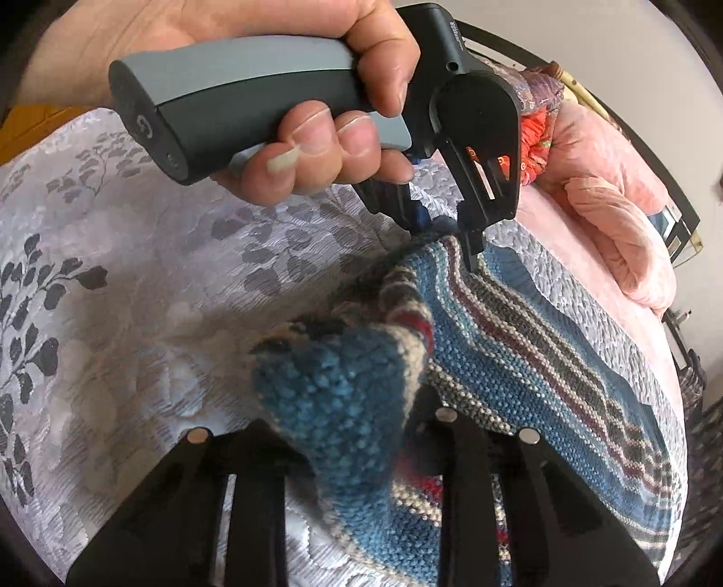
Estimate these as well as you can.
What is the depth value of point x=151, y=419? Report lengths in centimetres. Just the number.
10.0
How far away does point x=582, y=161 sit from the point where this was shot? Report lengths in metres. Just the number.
0.548
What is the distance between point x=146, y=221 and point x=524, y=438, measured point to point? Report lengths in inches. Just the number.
10.7
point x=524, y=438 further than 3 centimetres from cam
Yes
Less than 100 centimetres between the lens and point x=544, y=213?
Yes
